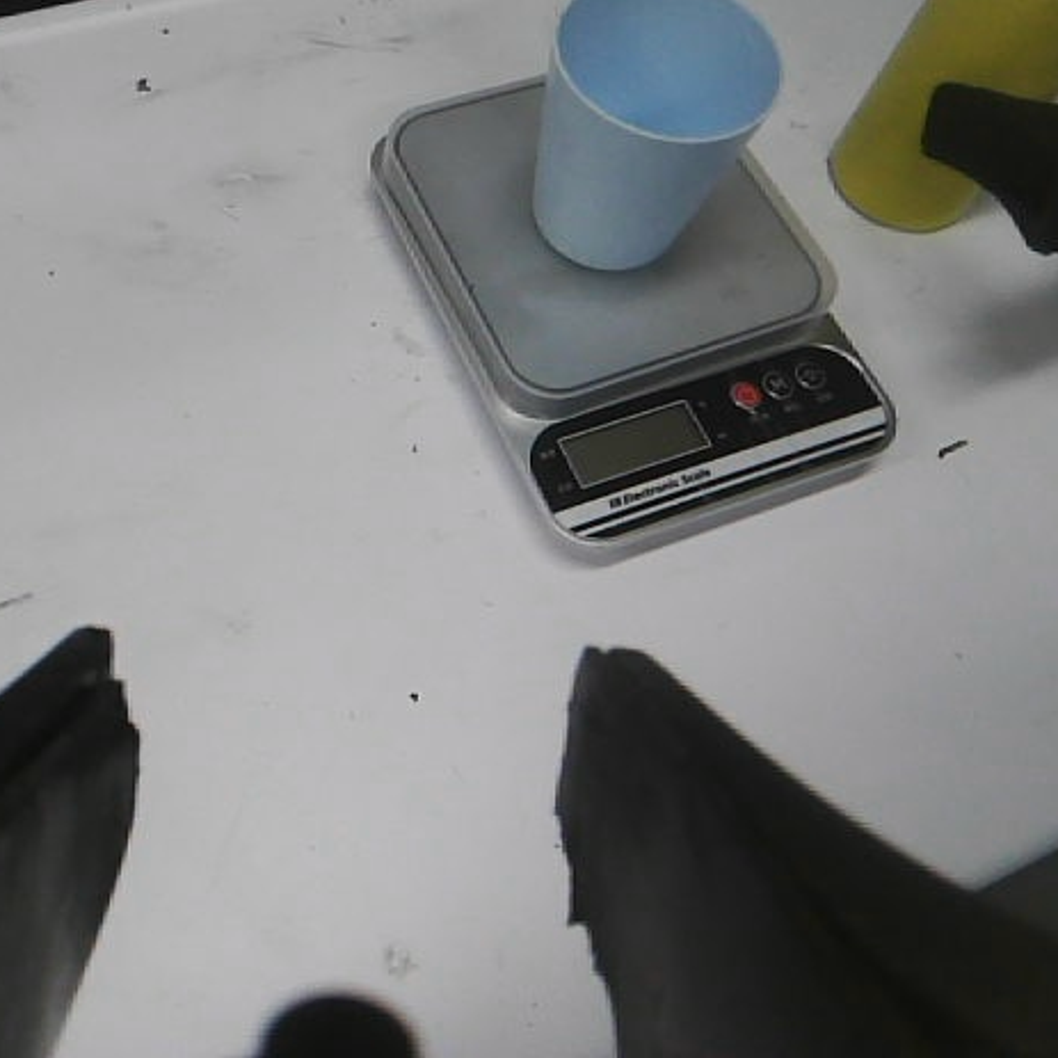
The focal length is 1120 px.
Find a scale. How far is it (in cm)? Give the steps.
Position in the image: (672, 396)
Opposite edges: (471, 373), (792, 212)
Span in pixels = √((792 - 471)² + (373 - 212)²) = 359 px
Real span ≈ 14.8 cm
Distance from the camera = focal length · real span / span in pixels = 1120 · 14.8 / 359 = 46.2 cm
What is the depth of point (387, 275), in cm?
46.6
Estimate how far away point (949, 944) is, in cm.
6.8
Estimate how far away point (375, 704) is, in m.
0.379
